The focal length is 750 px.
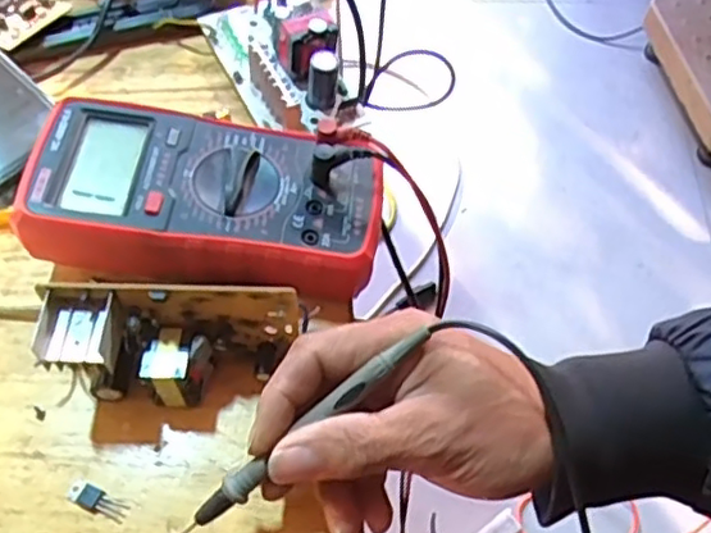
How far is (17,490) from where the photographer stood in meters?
0.351

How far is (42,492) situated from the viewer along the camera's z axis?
349 mm

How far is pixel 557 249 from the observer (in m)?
1.082

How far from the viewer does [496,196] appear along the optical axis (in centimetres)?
112.2

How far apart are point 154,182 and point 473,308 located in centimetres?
68.1

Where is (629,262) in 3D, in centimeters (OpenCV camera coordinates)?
(38.8, -0.6, 106.8)

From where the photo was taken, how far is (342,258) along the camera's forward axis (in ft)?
1.233

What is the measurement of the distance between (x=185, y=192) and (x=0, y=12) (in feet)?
0.695

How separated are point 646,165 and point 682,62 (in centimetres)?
16.5

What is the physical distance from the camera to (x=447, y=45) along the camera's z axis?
1266 mm

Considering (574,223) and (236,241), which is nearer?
(236,241)

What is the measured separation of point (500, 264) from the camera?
1057mm

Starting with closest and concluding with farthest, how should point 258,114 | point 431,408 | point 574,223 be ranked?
point 431,408 → point 258,114 → point 574,223

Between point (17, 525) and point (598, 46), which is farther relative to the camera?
point (598, 46)

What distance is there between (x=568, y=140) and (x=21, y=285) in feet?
3.148

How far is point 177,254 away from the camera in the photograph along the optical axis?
0.378 m

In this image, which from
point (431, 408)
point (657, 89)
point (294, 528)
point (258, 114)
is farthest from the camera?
point (657, 89)

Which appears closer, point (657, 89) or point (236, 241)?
point (236, 241)

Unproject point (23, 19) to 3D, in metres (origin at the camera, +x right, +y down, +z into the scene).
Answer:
(-0.209, -0.155, 0.476)

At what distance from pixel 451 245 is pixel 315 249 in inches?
28.03

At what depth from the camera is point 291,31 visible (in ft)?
1.516

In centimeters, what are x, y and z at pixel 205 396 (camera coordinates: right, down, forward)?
(-7.5, 6.5, 37.4)

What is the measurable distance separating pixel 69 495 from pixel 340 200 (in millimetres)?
194
